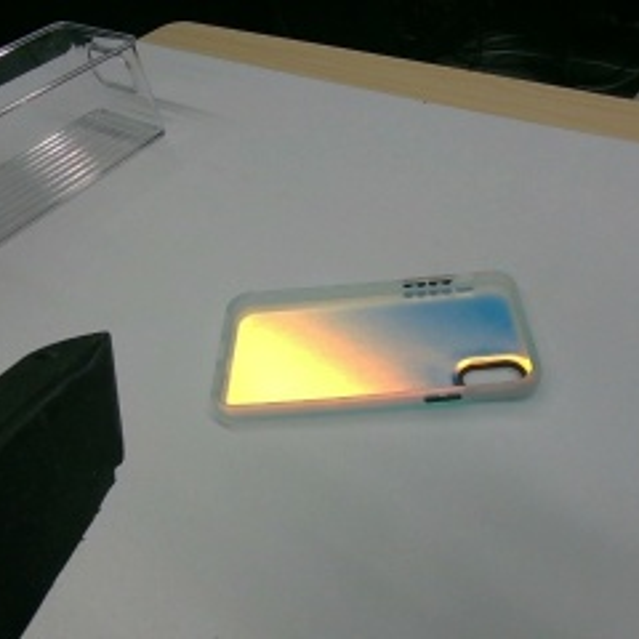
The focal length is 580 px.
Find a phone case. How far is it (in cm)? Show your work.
Pixel: (403, 342)
Edge pixels: (219, 359), (526, 332)
Size in the image = √((526 − 219)² + (359 − 332)²) = 308 px
True size ≈ 14.9 cm
Distance from the camera = focal length × true size ÷ size in the image = 580 × 14.9 ÷ 308 = 28.1 cm
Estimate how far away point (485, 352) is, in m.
0.27
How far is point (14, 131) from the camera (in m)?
0.49
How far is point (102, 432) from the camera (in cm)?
7.9
